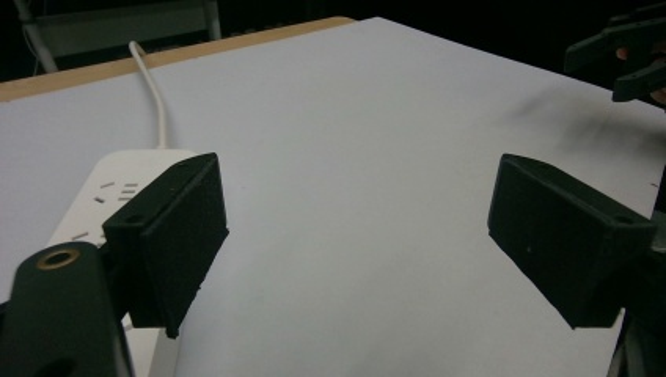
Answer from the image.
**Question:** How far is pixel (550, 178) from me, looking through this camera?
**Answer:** I'd estimate 84 millimetres.

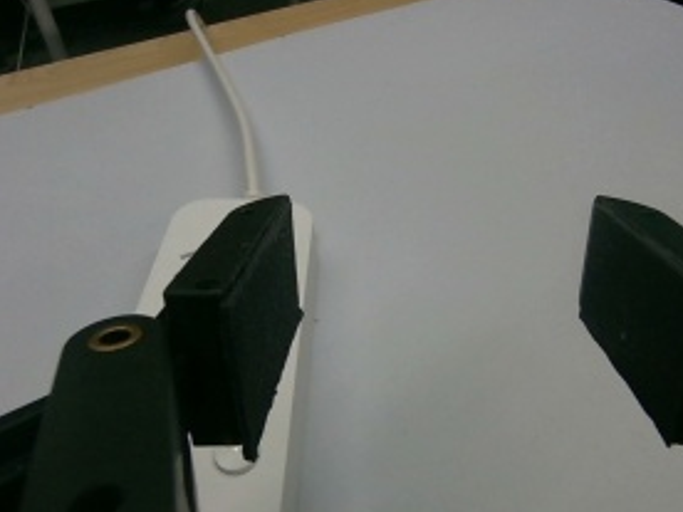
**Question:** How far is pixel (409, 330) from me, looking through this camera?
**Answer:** I'd estimate 258 millimetres.

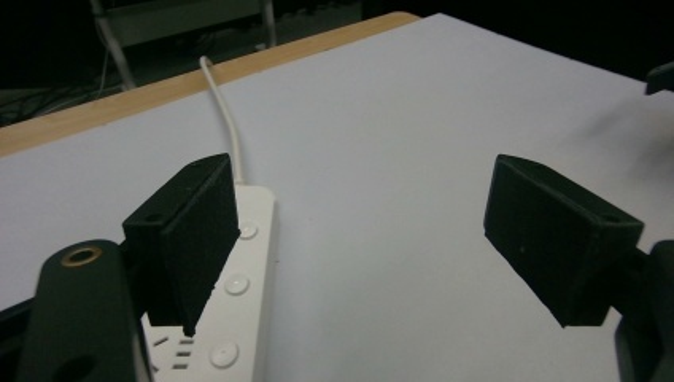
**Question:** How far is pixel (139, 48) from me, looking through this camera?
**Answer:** I'd estimate 1711 millimetres.

